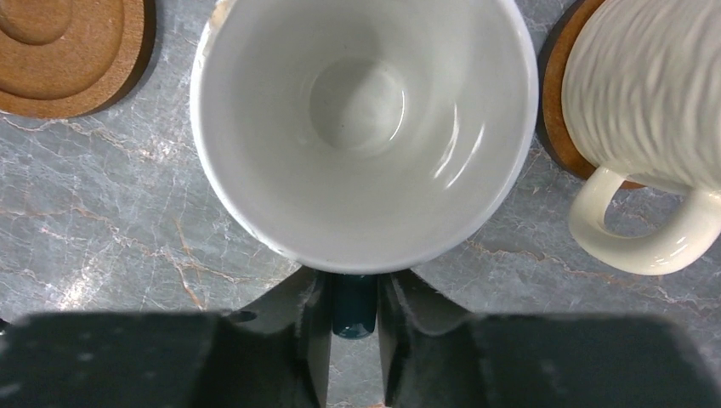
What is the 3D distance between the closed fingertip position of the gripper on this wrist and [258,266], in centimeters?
9.1

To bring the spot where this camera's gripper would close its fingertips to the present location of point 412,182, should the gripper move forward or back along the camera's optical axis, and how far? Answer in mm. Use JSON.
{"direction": "back", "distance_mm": 31}

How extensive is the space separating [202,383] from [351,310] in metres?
0.09

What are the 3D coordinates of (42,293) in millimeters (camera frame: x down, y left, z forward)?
(53, 189, 218)

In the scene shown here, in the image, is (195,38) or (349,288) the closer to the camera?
(349,288)

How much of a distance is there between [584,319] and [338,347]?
21.9 centimetres

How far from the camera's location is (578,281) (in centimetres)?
22.8

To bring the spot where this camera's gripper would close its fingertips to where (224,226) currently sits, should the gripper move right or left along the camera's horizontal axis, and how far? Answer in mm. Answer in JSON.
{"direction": "left", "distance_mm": 75}

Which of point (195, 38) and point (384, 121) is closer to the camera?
point (384, 121)

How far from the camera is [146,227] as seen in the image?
0.683 feet

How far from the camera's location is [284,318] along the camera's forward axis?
72 millimetres

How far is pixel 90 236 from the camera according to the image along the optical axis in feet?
0.69

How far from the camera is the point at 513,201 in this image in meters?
0.21

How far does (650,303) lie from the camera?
0.23 meters

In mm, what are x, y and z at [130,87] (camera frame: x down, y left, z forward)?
(-60, 115, 184)

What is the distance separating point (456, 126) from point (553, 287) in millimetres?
167

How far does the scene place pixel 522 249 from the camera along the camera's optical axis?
220mm

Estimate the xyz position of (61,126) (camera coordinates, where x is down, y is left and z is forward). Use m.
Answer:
(-0.042, 0.156, 0.191)

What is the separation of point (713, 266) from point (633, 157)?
0.14m

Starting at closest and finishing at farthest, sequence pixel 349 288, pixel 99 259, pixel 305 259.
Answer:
1. pixel 305 259
2. pixel 349 288
3. pixel 99 259

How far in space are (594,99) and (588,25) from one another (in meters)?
0.04

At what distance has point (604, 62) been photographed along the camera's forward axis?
0.494 ft

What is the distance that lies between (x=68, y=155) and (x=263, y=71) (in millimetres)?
156

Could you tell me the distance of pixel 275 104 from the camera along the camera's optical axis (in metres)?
0.12

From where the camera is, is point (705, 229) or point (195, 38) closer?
point (705, 229)

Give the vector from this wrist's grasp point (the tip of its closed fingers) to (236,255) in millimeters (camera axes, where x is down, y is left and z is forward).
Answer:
(13, 70, 65)

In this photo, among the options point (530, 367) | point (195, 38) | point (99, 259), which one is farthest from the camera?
point (99, 259)
